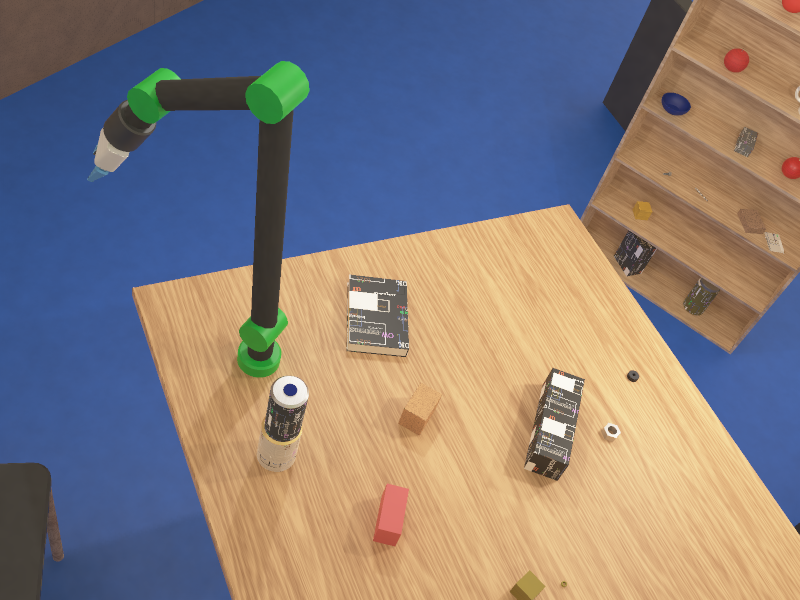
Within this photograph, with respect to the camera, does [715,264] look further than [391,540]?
Yes

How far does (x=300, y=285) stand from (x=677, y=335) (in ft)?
5.96

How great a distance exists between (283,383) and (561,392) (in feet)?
2.04

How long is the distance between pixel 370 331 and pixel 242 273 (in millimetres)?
313

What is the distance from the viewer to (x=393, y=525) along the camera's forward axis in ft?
5.36

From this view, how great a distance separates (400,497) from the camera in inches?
65.76

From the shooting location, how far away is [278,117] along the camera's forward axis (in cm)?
133.2

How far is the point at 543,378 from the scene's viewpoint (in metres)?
1.98

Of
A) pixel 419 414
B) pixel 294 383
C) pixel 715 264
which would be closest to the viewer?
pixel 294 383

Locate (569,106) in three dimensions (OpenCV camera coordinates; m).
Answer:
(0.753, -0.860, 4.062)

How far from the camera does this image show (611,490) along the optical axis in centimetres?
183.6

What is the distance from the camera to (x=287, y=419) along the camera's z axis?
1563mm

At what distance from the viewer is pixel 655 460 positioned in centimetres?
190.4

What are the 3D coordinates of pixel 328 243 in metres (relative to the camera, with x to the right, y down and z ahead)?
(-0.255, -0.201, 3.258)

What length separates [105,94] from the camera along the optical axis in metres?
3.50

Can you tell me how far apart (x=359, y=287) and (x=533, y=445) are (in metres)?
0.51

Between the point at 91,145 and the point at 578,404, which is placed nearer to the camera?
the point at 578,404
